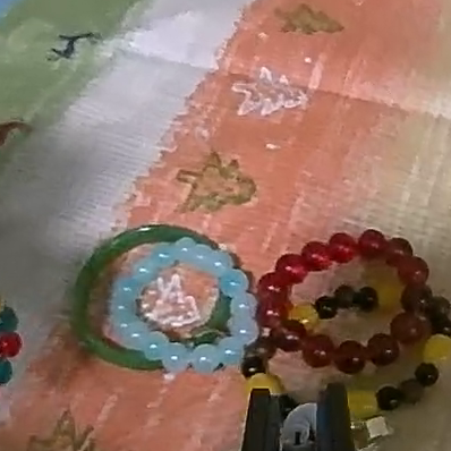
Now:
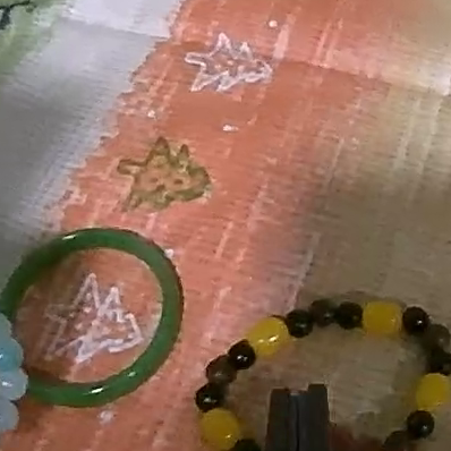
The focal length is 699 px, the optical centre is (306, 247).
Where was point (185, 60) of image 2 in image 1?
[232, 89]
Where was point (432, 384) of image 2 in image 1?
[437, 343]
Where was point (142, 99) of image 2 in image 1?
[196, 120]
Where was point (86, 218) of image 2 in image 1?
[150, 217]
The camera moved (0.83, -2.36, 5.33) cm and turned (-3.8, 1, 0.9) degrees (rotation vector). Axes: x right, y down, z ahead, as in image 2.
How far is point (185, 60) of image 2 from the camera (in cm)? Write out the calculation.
In image 1: (232, 89)
Lens distortion: too large to triangulate
Depth by eye ≈ 32.4 cm
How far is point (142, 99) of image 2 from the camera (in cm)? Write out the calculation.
In image 1: (196, 120)
Lens distortion: too large to triangulate
Depth by eye ≈ 31.3 cm
